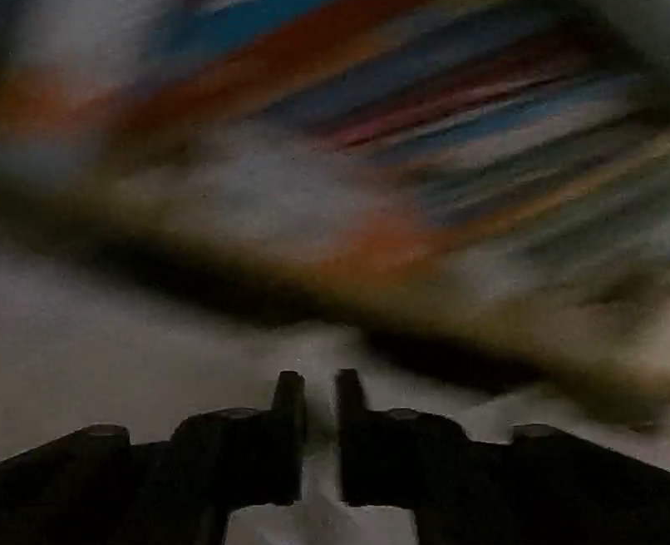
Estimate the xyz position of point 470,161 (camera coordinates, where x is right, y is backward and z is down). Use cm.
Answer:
(8.8, -39.2, -7.1)

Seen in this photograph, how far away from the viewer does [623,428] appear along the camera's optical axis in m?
0.421

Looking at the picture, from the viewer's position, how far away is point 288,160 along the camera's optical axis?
321mm

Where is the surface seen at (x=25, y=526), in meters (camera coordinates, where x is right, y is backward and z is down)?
(-0.037, -0.064, 0.031)

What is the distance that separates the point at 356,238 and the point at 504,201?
0.124 meters

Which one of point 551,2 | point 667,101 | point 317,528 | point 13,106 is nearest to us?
point 317,528

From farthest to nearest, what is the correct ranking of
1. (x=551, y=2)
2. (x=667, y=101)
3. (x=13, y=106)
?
(x=667, y=101)
(x=551, y=2)
(x=13, y=106)

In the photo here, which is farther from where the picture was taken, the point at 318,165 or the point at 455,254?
the point at 455,254

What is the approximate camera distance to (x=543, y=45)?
13.35 inches

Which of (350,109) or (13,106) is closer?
(13,106)

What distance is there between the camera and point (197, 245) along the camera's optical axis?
0.317 m

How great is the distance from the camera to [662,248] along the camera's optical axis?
444mm

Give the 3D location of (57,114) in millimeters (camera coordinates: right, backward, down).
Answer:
(-133, -270, -74)

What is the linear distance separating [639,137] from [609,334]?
0.484 feet

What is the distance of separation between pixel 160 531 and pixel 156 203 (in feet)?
0.860

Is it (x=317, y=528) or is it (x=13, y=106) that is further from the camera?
(x=13, y=106)

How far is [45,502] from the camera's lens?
0.069 metres

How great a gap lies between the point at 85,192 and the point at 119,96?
55 mm

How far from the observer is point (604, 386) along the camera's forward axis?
0.434m

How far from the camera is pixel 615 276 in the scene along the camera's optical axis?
0.454m

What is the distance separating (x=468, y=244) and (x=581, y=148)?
106 millimetres

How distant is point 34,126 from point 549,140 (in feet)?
1.034

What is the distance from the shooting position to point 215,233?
32.1cm
